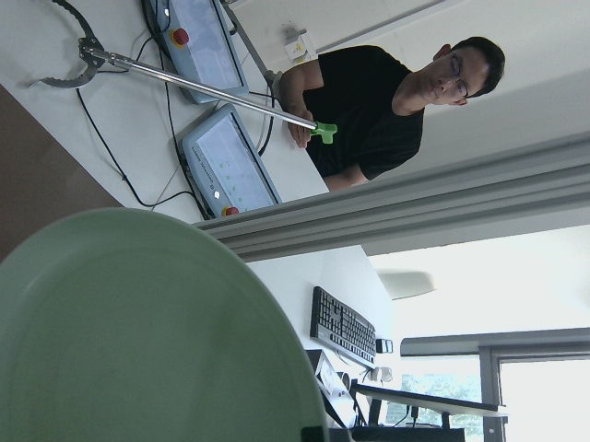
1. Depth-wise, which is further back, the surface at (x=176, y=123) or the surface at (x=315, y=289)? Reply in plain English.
Between the surface at (x=176, y=123) and the surface at (x=315, y=289), the more distant from the lens is the surface at (x=315, y=289).
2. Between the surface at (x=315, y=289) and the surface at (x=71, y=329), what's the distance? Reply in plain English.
The real-world distance between the surface at (x=315, y=289) and the surface at (x=71, y=329) is approximately 39.4 inches.
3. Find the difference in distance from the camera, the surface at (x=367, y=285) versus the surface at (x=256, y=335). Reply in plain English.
The surface at (x=367, y=285) is more remote from the camera than the surface at (x=256, y=335) by 56.8 inches.
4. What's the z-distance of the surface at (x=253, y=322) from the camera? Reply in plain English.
From the lens, the surface at (x=253, y=322) is about 7.4 inches away.
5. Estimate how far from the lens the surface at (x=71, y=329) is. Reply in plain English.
From the lens, the surface at (x=71, y=329) is about 8.0 inches away.
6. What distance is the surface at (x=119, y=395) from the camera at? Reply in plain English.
The surface at (x=119, y=395) sits 7.7 inches from the camera.
